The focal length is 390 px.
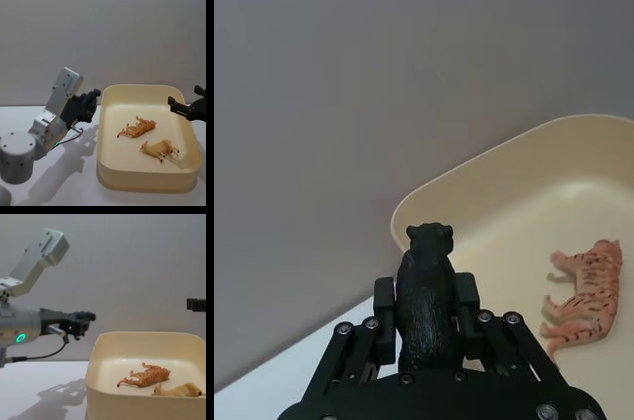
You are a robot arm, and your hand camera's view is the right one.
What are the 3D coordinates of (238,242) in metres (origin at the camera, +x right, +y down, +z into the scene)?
(-0.135, 0.024, 0.271)

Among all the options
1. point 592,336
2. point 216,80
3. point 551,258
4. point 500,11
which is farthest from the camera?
point 551,258

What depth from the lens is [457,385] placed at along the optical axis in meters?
0.115

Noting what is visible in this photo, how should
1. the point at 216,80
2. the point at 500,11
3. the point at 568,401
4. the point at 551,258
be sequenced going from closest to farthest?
the point at 568,401, the point at 216,80, the point at 500,11, the point at 551,258

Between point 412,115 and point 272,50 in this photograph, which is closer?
point 272,50

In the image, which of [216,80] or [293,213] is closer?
[216,80]

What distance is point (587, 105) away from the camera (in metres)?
0.434

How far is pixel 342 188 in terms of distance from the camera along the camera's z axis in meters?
0.302

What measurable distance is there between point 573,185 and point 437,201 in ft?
0.559

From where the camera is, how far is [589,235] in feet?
1.218

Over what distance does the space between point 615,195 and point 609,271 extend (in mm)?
121

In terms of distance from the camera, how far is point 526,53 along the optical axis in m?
0.351

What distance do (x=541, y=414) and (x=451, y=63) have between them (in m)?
0.269

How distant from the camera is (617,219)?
383 mm

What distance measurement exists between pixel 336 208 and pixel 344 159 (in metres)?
0.041

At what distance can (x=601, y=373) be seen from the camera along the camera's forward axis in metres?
0.270

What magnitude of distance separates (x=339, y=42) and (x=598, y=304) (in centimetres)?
26.4

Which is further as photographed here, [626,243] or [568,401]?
[626,243]

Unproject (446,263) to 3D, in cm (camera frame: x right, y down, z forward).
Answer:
(1.0, 2.4, 17.2)

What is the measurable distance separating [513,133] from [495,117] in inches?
1.35

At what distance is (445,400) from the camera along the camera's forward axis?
0.361 ft

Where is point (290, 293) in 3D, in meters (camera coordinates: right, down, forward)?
(-0.112, 0.070, 0.317)

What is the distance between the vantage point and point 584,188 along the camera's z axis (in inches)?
16.52
